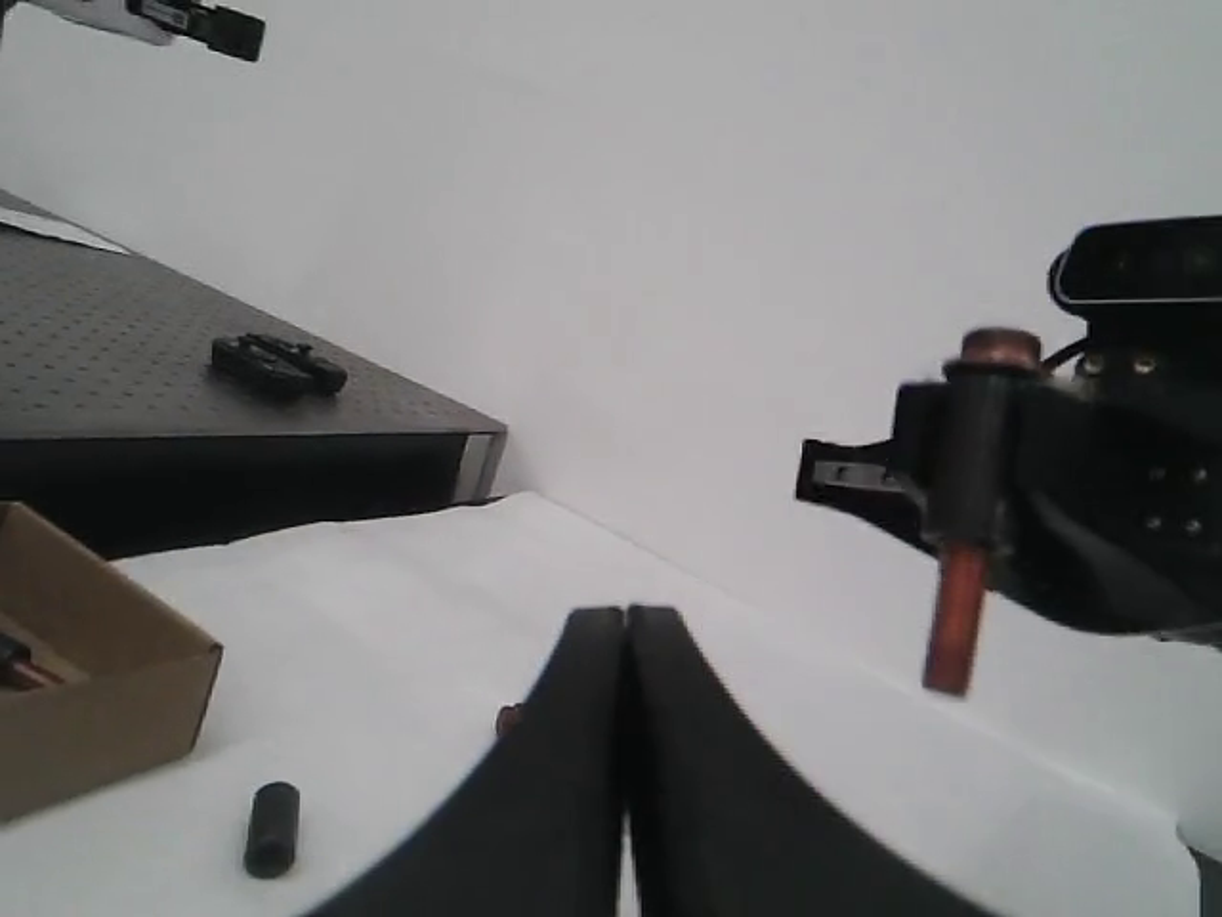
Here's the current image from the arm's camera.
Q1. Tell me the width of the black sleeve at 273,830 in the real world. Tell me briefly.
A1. The real-world width of the black sleeve at 273,830 is close to 1.8 cm.

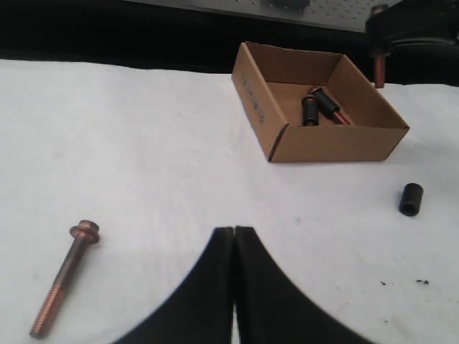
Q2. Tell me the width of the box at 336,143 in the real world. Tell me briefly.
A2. The real-world width of the box at 336,143 is close to 18.4 cm.

